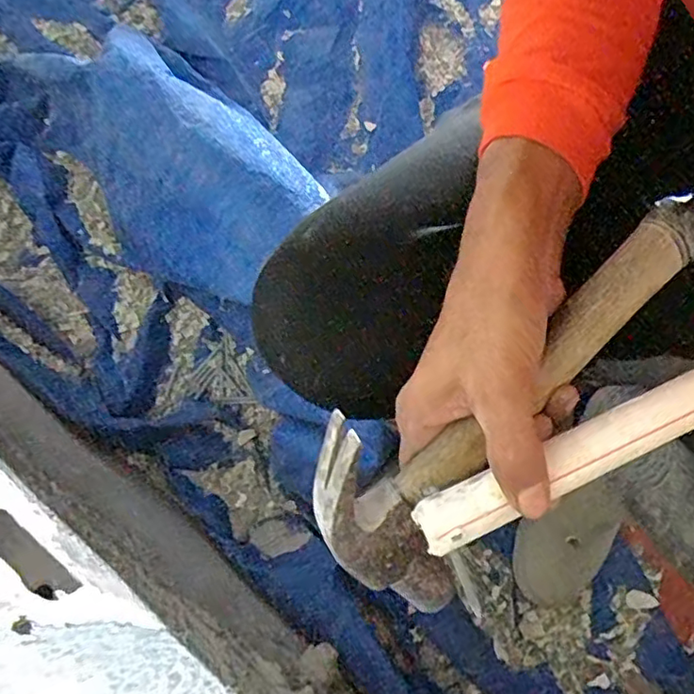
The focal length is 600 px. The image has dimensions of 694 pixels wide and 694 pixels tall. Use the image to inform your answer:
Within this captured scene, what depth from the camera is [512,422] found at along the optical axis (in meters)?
0.26

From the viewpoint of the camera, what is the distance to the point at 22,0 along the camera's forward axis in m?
1.01

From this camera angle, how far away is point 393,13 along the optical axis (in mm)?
938

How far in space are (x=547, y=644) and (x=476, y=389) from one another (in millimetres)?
586

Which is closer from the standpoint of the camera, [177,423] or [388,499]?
[388,499]

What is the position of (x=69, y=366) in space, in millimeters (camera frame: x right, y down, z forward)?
(-358, 24, 806)

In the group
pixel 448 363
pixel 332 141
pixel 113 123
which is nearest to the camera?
pixel 448 363

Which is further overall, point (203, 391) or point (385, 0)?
point (385, 0)

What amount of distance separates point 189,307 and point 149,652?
0.46 metres

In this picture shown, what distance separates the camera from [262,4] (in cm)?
93.9

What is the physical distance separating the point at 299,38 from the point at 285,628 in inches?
32.74

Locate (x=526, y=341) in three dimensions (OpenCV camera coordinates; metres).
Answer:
(0.083, -0.003, 0.267)

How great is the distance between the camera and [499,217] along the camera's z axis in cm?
28.7

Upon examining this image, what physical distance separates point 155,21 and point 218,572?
2.775 feet

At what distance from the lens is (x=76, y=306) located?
33.23 inches

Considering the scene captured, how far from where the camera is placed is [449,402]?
0.29 metres

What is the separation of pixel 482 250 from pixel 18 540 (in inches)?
16.66

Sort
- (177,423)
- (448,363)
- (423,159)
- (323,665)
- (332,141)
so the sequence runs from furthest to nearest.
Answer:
(332,141) → (177,423) → (323,665) → (423,159) → (448,363)

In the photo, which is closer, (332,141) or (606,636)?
(606,636)

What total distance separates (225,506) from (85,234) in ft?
1.38

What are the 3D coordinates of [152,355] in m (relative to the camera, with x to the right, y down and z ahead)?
(-0.258, 0.010, 0.818)

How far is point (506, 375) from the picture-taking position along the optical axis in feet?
0.87

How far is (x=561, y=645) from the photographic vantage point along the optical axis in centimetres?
71.3
